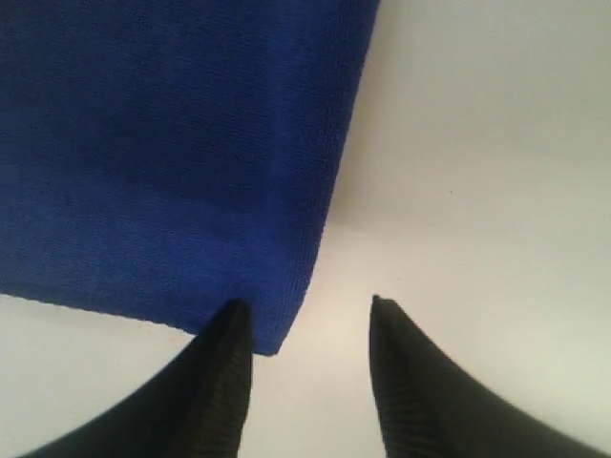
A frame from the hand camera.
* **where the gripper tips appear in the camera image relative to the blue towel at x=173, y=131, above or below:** below
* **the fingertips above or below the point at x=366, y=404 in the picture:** above
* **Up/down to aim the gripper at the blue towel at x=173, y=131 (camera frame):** up
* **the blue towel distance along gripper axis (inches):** 2.0
